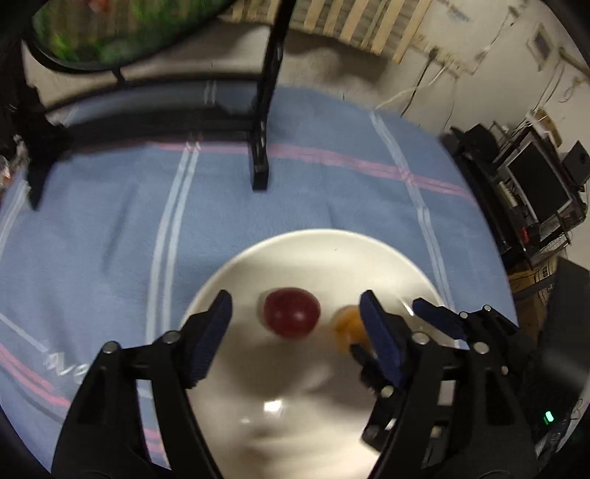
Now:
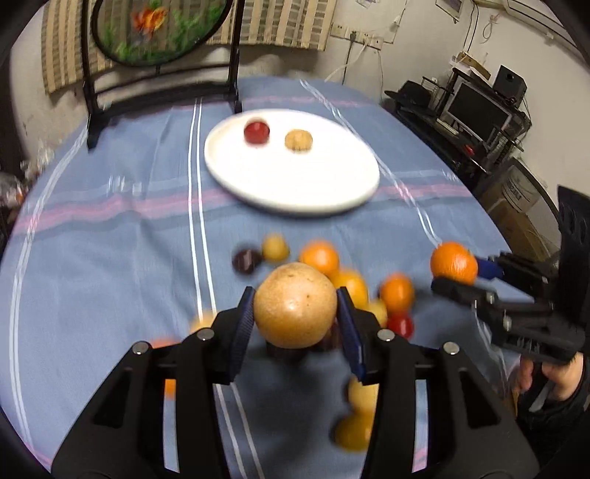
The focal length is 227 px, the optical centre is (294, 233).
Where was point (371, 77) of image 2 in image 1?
[440, 106]
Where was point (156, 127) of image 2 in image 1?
[110, 200]
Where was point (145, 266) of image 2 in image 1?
out of view
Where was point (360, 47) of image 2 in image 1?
[437, 69]
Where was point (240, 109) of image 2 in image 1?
[265, 181]
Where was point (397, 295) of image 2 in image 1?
out of view
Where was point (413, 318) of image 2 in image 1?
out of view
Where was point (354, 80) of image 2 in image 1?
[421, 106]
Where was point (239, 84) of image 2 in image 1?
[277, 101]
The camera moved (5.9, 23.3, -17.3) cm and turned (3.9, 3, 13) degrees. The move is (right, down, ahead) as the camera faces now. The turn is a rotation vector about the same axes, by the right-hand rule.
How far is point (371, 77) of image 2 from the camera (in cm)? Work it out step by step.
In image 1: (440, 106)
Lens distortion: too large to triangulate
Estimated depth ≈ 106.2 cm
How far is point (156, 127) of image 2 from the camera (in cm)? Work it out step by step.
In image 1: (110, 200)
Lens distortion: too large to triangulate
Estimated depth ≈ 34.9 cm
